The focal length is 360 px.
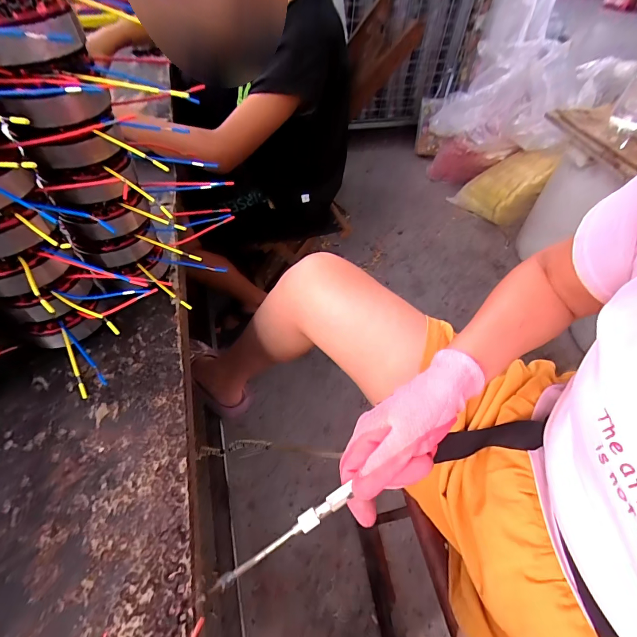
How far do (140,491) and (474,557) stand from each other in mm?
304

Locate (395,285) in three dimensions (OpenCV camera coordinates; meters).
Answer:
(0.271, -0.117, 1.246)

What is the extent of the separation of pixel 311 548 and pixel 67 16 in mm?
890

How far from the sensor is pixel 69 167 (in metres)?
0.319

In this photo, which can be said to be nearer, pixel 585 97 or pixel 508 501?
pixel 508 501

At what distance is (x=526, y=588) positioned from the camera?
0.289 meters

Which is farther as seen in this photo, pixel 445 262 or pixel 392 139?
pixel 392 139

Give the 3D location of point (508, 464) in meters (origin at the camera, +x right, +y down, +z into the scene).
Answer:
(0.179, 0.138, 0.335)

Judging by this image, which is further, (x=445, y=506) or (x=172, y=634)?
(x=445, y=506)

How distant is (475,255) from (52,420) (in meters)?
1.333

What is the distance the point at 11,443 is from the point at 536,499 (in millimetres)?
475

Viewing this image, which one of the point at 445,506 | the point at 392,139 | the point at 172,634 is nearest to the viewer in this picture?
the point at 172,634

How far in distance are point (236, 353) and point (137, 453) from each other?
335 mm

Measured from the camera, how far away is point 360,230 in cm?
134.0

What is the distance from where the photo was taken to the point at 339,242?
1.284 m

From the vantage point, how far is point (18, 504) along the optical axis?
0.296 meters

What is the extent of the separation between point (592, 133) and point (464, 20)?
2.859ft

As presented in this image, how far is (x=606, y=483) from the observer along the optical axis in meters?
0.204

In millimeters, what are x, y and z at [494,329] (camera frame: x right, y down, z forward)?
(167, 10, 338)

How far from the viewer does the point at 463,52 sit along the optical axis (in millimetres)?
1506

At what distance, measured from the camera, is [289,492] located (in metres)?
0.826

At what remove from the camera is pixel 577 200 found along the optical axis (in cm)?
109.2

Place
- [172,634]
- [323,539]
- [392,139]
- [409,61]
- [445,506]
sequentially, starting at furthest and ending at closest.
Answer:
[392,139], [409,61], [323,539], [445,506], [172,634]
